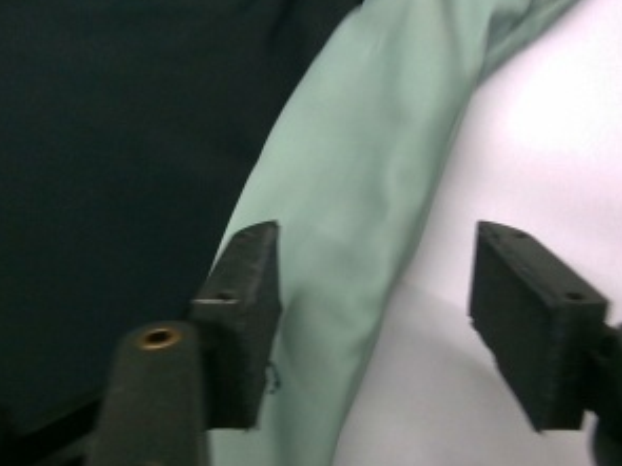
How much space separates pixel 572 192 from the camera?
0.450ft

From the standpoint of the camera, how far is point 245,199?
0.139 m

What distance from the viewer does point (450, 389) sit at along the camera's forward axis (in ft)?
0.389

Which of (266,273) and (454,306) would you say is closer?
(266,273)

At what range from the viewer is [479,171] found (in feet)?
0.473

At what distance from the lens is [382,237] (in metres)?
0.115

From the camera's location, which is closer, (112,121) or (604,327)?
(604,327)

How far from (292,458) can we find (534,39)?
0.173 m

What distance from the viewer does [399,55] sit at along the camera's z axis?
0.152 metres

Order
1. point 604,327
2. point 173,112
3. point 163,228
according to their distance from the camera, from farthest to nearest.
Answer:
point 173,112 → point 163,228 → point 604,327

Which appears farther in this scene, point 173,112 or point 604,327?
point 173,112

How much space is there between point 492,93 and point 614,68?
4.9 centimetres

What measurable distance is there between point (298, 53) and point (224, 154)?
54 mm

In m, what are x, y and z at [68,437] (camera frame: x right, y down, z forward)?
(-0.032, 0.027, 0.063)

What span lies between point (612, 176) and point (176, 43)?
0.545 feet

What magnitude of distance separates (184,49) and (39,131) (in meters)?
0.062

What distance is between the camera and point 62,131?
0.557ft

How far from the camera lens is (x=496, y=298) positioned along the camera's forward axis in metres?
0.083

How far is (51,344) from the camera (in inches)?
5.25

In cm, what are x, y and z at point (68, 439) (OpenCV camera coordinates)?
(-3.2, 2.7, 6.3)

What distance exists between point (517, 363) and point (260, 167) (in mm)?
95

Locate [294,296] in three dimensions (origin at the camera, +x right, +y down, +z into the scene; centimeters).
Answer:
(-0.4, 1.6, 11.4)

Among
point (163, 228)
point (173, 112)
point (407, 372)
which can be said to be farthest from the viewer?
point (173, 112)
